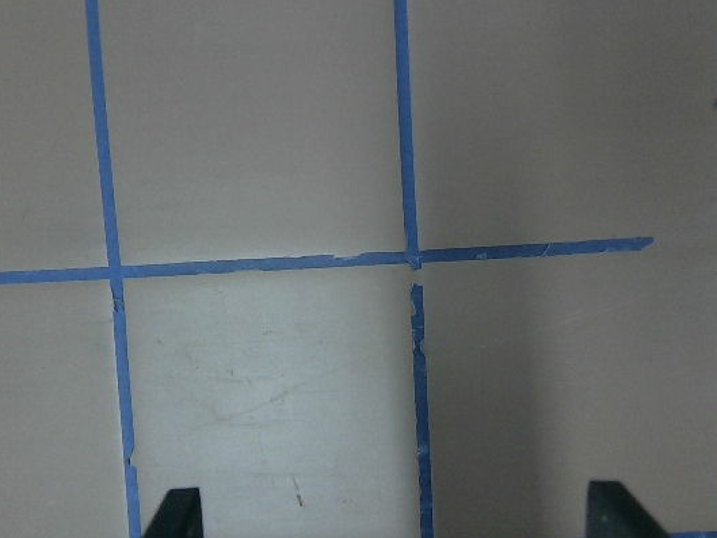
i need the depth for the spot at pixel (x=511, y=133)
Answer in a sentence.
In this image, the depth of the spot at pixel (x=511, y=133) is roughly 0.492m.
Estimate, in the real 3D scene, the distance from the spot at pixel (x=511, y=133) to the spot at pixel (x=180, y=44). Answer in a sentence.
Taking depth into account, the spot at pixel (x=511, y=133) and the spot at pixel (x=180, y=44) are 0.267m apart.
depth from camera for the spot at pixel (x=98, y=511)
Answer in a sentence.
The picture puts the spot at pixel (x=98, y=511) at a depth of 0.516m.
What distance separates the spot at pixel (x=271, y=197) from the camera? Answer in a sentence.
From the lens, the spot at pixel (x=271, y=197) is about 0.497m away.
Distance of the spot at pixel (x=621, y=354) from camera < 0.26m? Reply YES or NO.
NO.
